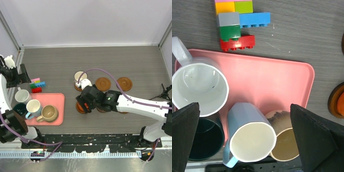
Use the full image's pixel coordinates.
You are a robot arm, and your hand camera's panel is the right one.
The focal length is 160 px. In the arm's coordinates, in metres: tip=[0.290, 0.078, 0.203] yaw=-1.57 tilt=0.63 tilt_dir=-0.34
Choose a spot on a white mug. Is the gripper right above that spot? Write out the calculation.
White mug: at (199, 88)
Spot straight below the gripper: (224, 70)
Error right in the image: about -0.054 m
Error up in the image: about -0.033 m
Image right, in the arm's axes = (cos(yaw), sin(yaw)) = (cos(-1.57), sin(-1.57)) = (0.001, -1.000)
Image up, in the arm's axes = (-sin(yaw), cos(yaw)) = (1.000, 0.001)
Move = error right * image right + error up * image up = -0.054 * (0.001, -1.000) + (-0.033) * (1.000, 0.001) = (-0.033, 0.054) m
Target = tip + move = (0.290, 0.078) + (-0.033, 0.054) = (0.257, 0.132) m
Length of the move = sqrt((-0.033)^2 + 0.054^2) = 0.063 m
Lined up (within 0.02 m)? 0.063 >= 0.02, so no
